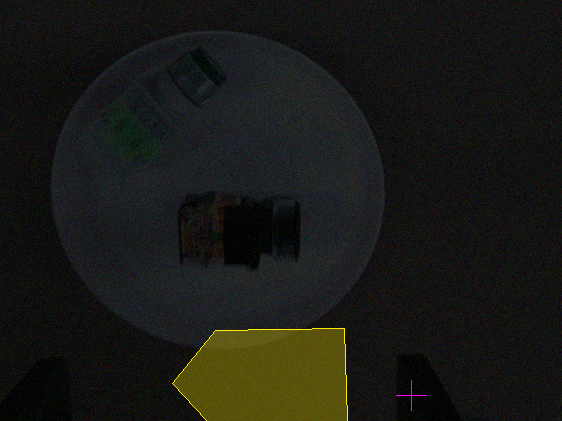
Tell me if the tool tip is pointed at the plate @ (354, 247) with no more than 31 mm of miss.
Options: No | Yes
No

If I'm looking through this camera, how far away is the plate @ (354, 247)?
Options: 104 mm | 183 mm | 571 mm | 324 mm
324 mm

